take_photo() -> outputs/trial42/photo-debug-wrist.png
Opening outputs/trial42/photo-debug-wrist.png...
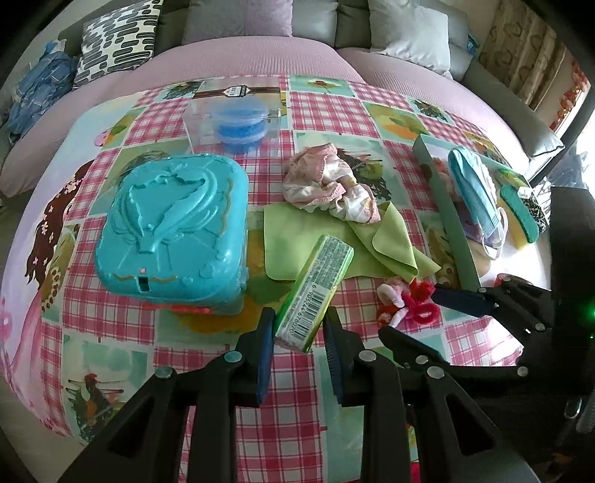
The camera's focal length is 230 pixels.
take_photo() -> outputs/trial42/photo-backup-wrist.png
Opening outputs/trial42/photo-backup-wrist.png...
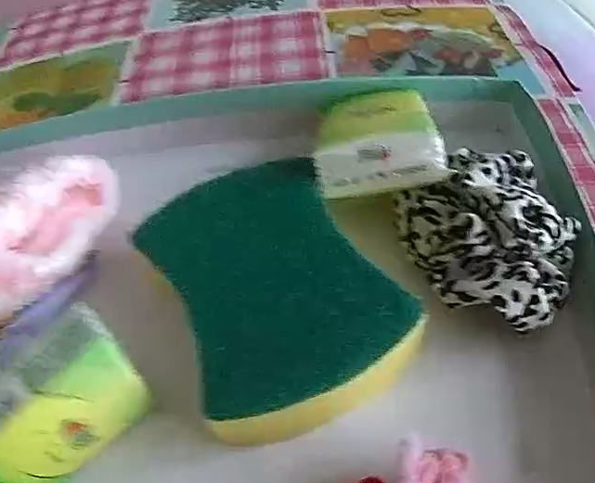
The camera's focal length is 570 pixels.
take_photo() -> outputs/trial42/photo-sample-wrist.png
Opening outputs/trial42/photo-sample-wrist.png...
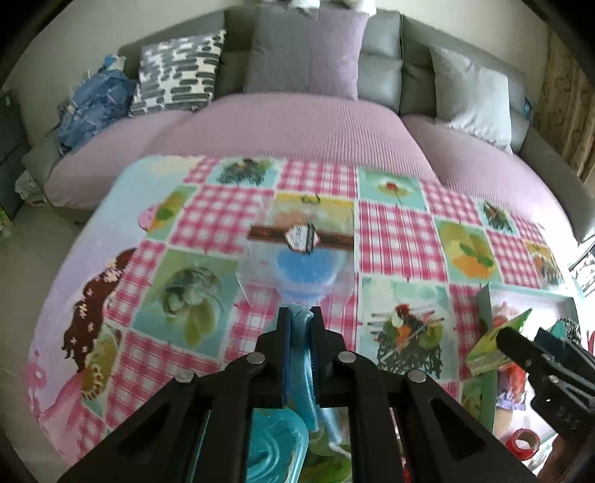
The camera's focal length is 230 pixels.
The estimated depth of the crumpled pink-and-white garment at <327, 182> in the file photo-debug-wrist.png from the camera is 18.2 centimetres.
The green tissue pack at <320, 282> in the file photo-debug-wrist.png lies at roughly 11.6 centimetres from the camera.
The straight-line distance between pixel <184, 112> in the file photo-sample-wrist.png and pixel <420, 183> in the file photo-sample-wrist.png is 84.3 centimetres.
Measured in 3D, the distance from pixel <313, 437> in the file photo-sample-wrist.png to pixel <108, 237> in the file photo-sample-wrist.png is 38.6 centimetres.
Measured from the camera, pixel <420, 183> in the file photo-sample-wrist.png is 35.4 centimetres away.
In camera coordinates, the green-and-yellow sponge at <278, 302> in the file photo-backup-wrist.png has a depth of 17.8 centimetres.
